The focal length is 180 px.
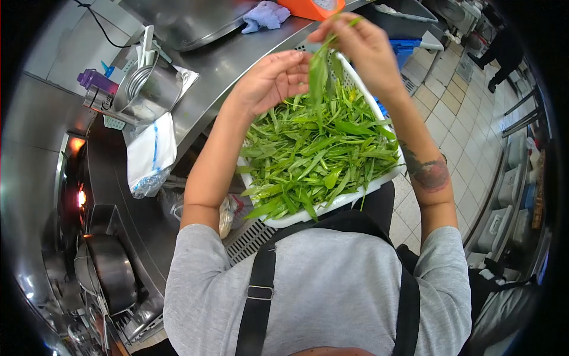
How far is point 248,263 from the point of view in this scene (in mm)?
231

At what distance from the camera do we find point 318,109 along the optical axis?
217mm

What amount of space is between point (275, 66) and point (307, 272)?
0.267 meters

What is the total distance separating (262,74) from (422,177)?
0.906 ft

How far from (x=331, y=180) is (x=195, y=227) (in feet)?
0.819

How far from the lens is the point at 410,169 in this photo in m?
0.237

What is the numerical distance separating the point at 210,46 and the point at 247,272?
619mm

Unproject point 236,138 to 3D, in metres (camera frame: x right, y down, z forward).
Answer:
(-0.063, -0.070, 0.267)

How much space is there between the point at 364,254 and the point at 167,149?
0.444m

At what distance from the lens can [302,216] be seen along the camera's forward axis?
1.187 feet

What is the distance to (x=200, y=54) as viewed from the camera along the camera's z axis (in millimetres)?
463

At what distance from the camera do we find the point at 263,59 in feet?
0.699

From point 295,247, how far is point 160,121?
436mm

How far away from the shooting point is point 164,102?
1.237 ft

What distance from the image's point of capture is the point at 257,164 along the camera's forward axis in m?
0.412

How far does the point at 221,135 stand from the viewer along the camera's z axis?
9.97 inches

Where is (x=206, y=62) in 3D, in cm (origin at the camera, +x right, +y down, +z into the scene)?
(-24.8, -42.5, 49.5)

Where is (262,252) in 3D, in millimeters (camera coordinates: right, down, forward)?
(-22, 96, 249)
